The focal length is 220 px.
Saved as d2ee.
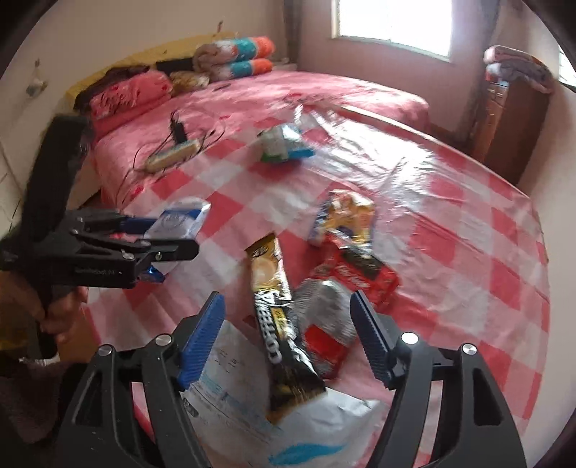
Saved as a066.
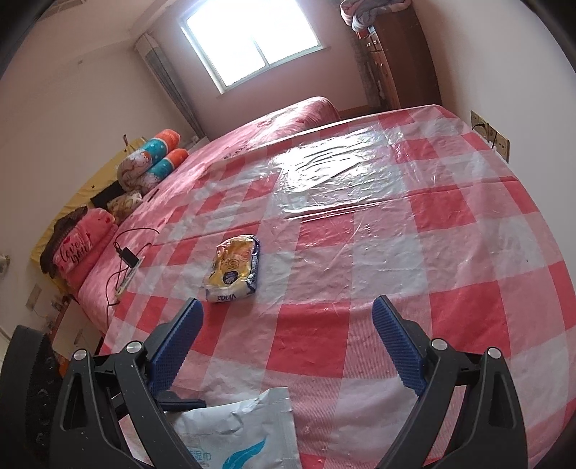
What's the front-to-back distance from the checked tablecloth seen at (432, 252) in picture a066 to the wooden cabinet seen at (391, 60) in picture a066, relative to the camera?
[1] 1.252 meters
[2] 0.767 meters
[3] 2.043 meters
[2] 0.767 meters
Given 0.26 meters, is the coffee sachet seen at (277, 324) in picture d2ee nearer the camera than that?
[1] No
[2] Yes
[2] Yes
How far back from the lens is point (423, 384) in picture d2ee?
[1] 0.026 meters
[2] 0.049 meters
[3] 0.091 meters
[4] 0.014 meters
[2] 0.049 meters
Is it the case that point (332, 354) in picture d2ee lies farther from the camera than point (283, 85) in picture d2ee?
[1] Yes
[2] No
[2] No
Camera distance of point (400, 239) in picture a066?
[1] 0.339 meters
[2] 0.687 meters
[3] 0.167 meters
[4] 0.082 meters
[3] 0.167 meters
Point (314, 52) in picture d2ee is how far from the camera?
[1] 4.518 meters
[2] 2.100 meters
[2] 2.100 meters
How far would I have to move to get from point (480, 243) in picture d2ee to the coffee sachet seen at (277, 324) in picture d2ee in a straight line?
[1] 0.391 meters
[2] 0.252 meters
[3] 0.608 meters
[2] 0.252 meters
